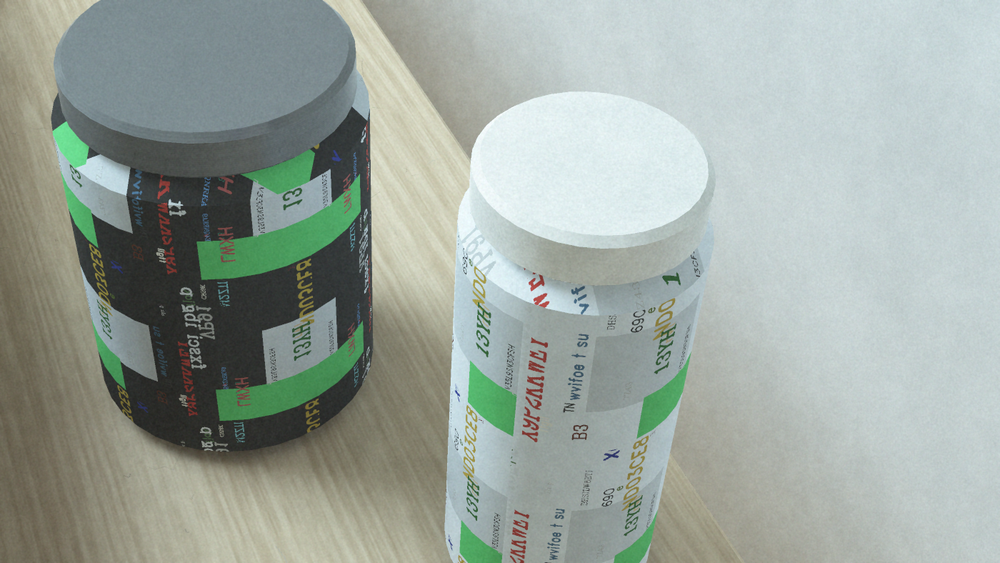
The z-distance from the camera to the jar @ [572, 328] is 0.317 meters.
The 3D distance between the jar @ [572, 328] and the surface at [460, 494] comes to 0.086 meters.
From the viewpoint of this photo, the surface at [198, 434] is 0.430 meters away.
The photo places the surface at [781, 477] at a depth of 0.766 meters.
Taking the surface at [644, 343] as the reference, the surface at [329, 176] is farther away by 0.057 meters.
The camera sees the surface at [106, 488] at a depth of 0.430 meters.
